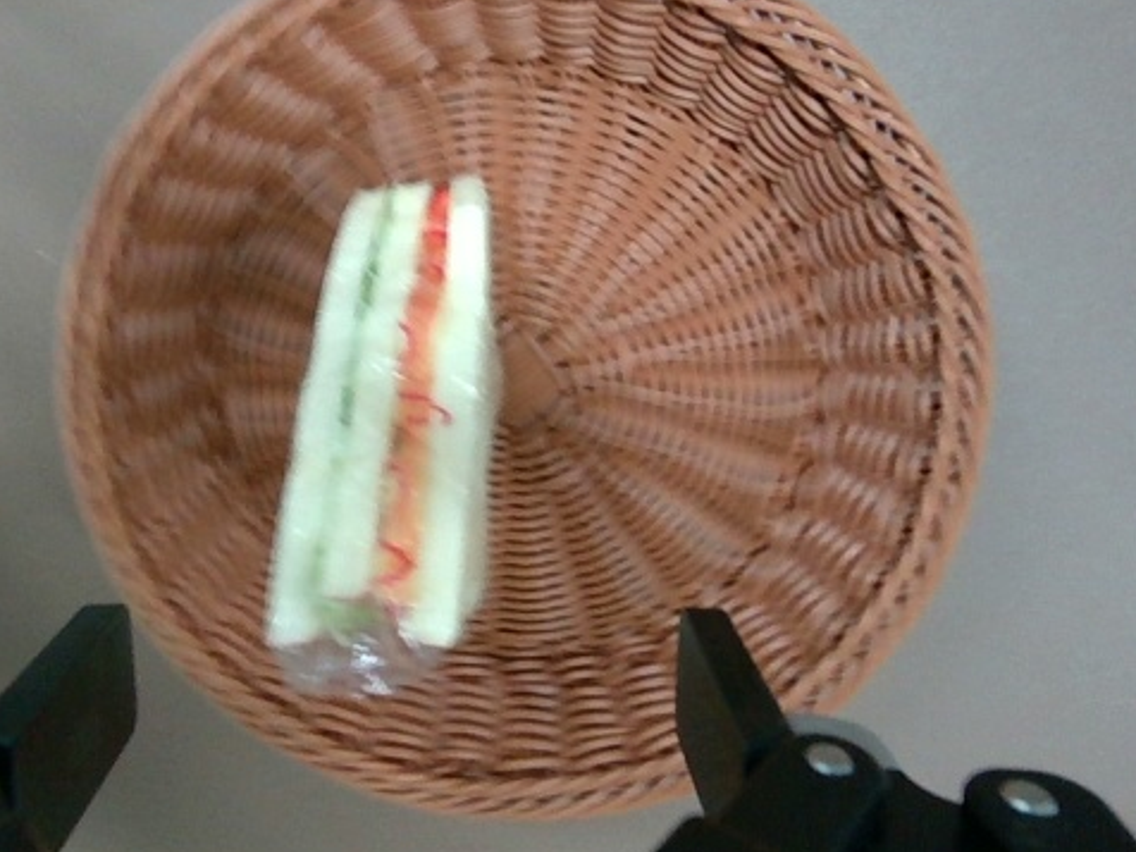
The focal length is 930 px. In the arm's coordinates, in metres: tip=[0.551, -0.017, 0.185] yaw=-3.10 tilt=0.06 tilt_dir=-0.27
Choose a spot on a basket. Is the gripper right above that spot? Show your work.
Basket: pixel (786, 459)
Where the gripper would land: (451, 471)
Error right in the picture ≈ 0.113 m
Error up in the picture ≈ -0.022 m
Picture right, in the arm's axes = (cos(yaw), sin(yaw)) = (cos(-3.10), sin(-3.10)) = (-0.999, -0.042)
Picture up, in the arm's axes = (-sin(yaw), cos(yaw)) = (0.042, -0.999)
Move = error right × picture right + error up × picture up = 0.113 × (-0.999, -0.042) + (-0.022) × (0.042, -0.999) = (-0.114, 0.017) m
Target = tip + move = (0.551, -0.017) + (-0.114, 0.017) = (0.437, 0.000) m
Distance to move = √((-0.114)² + 0.017²) = 0.115 m
Lined up (within 0.02 m)? 0.115 ≥ 0.02, so no
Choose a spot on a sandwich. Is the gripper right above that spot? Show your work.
Sandwich: pixel (387, 435)
Where the gripper would land: (451, 471)
Error right in the picture ≈ -0.018 m
Error up in the picture ≈ 0.009 m
Picture right, in the arm's axes = (cos(yaw), sin(yaw)) = (cos(-3.10), sin(-3.10)) = (-0.999, -0.042)
Picture up, in the arm's axes = (-sin(yaw), cos(yaw)) = (0.042, -0.999)
Move = error right × picture right + error up × picture up = -0.018 × (-0.999, -0.042) + 0.009 × (0.042, -0.999) = (0.018, -0.008) m
Target = tip + move = (0.551, -0.017) + (0.018, -0.008) = (0.569, -0.025) m
Distance to move = √(0.018² + (-0.008)²) = 0.01970 m
Lined up (within 0.02 m)? 0.01970 < 0.02, so yes
